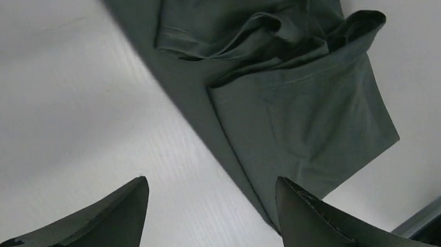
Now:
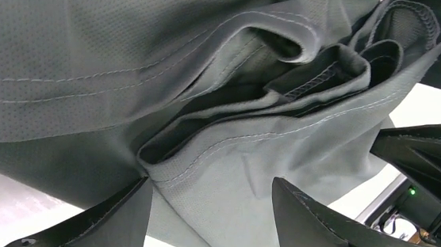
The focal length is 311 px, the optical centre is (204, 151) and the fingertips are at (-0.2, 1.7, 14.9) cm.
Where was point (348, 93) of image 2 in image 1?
[317, 56]
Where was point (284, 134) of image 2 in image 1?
[287, 84]
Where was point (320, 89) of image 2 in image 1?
[301, 55]
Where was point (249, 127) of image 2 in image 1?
[265, 77]
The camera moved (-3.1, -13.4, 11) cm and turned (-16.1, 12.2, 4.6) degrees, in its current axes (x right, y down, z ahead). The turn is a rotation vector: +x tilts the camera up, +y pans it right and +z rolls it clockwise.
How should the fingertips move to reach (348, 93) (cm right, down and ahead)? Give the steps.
Match in image 1: (317, 56)
Lens distortion: small
Without the rotation = (317, 56) rotated by (16.1, -12.2, -4.6) degrees = (244, -50)
Parallax in y = -50 - 93 = -143 px
Pixels from centre = -50 - 151 = -201 px
Depth = (focal length × move down - pixels from centre × move ahead) / parallax = (311 × (-13.4) - (-201) × 11) / (-143) = (-4167.4 - (-2211)) / (-143) = -1956.4 / (-143) = 13.7 cm
Right of the camera ≈ 6.5 cm
Down from the camera ≈ -2.6 cm
Offset = (right, down, depth) - fingertips = (6.5, -2.6, 13.7) - (-0.2, 1.7, 14.9) = (6.7, -4.3, -1.2) cm
Would closing now pinch that exact spot? no
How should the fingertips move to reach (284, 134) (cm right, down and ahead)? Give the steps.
Match in image 1: (287, 84)
Lens distortion: small
Without the rotation = (287, 84) rotated by (16.1, -12.2, -4.6) degrees = (214, -17)
Parallax in y = -17 - 134 = -151 px
Pixels from centre = -17 - 151 = -168 px
Depth = (focal length × move down - pixels from centre × move ahead) / parallax = (311 × (-13.4) - (-168) × 11) / (-151) = (-4167.4 - (-1848)) / (-151) = -2319.4 / (-151) = 15.4 cm
Right of the camera = (x - centre x) × depth / focal length = (284 - 204) × 15.4 / 311 = 4.0 cm
Down from the camera = (y - centre y) × depth / focal length = (134 - 151) × 15.4 / 311 = -0.8 cm
Offset = (right, down, depth) - fingertips = (4.0, -0.8, 15.4) - (-0.2, 1.7, 14.9) = (4.2, -2.5, 0.5) cm
Would closing now pinch that exact spot? no
